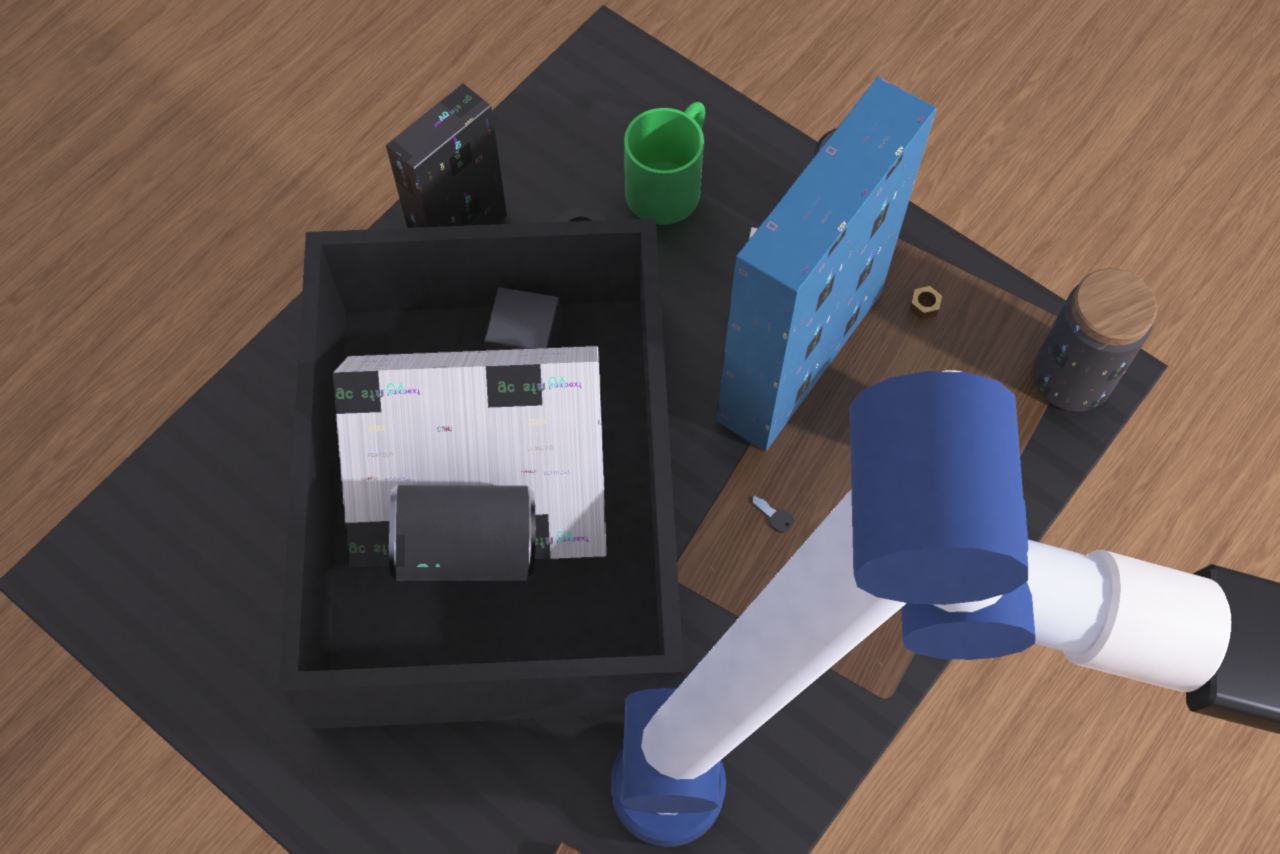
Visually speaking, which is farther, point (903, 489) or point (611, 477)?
point (611, 477)

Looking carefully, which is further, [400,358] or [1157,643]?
[400,358]

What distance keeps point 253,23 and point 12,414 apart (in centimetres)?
81.6

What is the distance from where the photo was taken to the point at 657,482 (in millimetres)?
1144

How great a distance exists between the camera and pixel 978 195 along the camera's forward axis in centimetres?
240.7

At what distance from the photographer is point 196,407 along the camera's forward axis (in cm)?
130.4

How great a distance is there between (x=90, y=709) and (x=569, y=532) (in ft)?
3.809

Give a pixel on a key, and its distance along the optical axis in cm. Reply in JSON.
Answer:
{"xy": [775, 515], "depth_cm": 125.6}

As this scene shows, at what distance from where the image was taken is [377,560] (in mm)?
1176

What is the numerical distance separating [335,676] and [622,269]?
446 mm

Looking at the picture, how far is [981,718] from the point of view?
2034 millimetres

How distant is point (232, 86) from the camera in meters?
2.499

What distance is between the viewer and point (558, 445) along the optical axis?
1.159 m

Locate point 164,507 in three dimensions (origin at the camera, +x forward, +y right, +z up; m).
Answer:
(1.262, -0.414, -0.070)

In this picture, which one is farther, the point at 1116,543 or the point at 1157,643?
the point at 1116,543

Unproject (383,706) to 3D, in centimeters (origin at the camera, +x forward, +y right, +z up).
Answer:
(112.8, -19.9, -21.7)

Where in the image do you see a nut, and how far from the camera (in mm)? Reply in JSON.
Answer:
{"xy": [928, 295], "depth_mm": 1346}

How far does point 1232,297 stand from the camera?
2325 millimetres

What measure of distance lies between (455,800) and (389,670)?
146 millimetres
